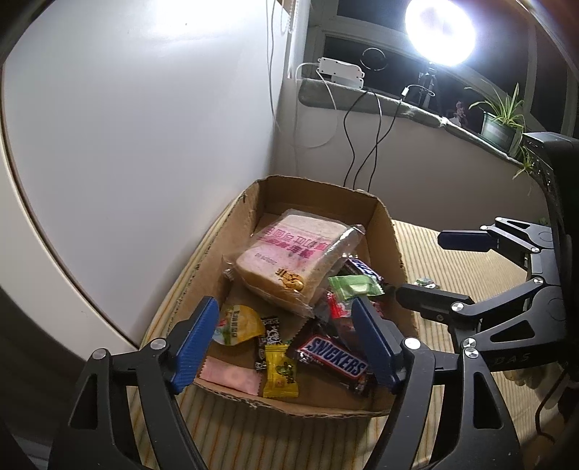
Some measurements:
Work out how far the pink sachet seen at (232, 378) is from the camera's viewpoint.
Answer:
About 14.9 centimeters.
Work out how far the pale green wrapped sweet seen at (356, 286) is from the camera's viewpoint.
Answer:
About 17.9 centimeters.
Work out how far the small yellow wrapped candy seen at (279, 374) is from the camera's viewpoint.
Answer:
About 14.9 centimeters.
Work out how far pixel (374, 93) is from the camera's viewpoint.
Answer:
About 47.4 centimeters.
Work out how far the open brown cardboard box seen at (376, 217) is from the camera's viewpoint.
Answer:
About 27.7 centimeters.
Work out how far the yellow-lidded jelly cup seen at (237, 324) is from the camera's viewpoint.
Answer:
About 17.1 centimeters.
